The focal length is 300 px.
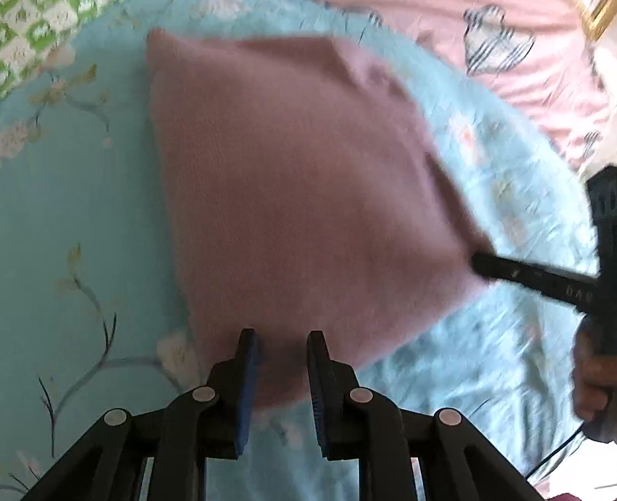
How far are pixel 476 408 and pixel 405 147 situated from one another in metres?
0.219

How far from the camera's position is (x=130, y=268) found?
151 mm

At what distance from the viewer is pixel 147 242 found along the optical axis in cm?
16.1

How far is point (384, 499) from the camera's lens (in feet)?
0.136

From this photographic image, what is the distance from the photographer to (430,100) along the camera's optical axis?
35.9 centimetres

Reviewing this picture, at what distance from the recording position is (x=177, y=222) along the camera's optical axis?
5.44 inches

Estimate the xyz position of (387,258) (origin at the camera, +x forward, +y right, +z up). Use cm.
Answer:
(16.3, 4.4, -0.4)

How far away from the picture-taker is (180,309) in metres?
0.152

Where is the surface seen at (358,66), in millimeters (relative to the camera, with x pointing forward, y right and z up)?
(241, 51, 176)

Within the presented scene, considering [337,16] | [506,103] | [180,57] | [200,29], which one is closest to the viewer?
[180,57]

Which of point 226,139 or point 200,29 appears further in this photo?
point 200,29

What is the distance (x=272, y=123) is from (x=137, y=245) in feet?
0.357

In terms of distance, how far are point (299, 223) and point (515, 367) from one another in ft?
0.894

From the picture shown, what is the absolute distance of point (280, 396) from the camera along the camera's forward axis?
126 millimetres

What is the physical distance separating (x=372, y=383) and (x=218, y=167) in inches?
6.26

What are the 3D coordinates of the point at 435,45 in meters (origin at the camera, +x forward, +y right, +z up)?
(0.422, 0.247, 0.385)

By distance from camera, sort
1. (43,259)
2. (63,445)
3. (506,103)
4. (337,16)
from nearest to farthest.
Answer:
(63,445)
(43,259)
(337,16)
(506,103)

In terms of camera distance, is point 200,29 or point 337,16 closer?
point 200,29

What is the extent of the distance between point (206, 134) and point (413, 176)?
14.0cm

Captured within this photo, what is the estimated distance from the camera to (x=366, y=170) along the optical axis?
0.175 m

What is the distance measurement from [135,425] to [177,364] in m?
0.082

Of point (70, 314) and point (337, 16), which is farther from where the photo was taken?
point (337, 16)

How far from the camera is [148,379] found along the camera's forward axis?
12.9 cm
